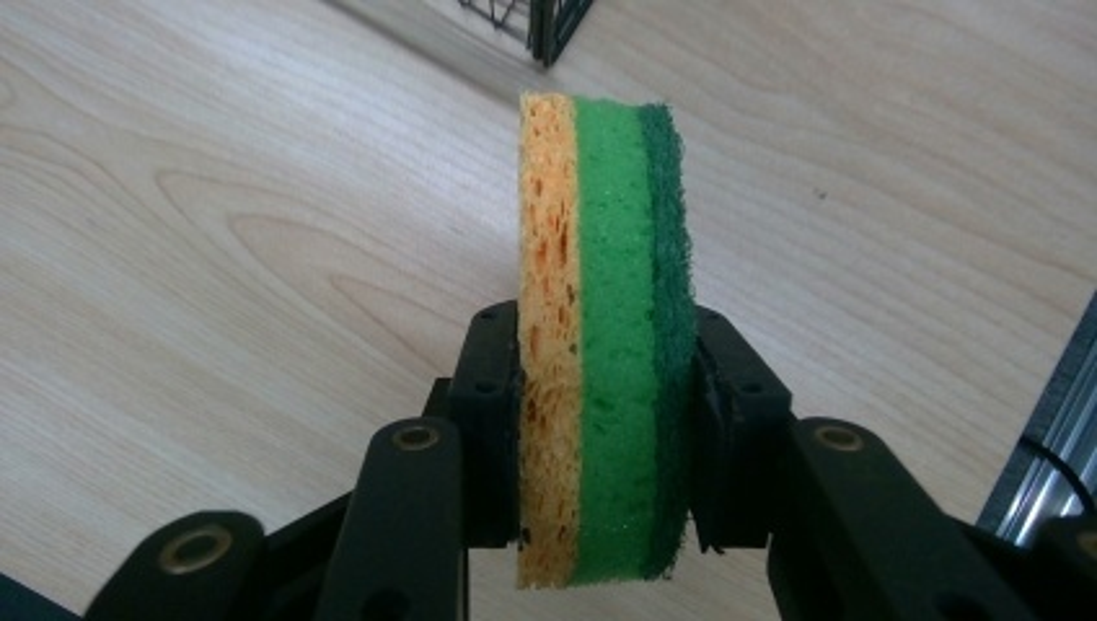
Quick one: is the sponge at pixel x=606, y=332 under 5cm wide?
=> yes
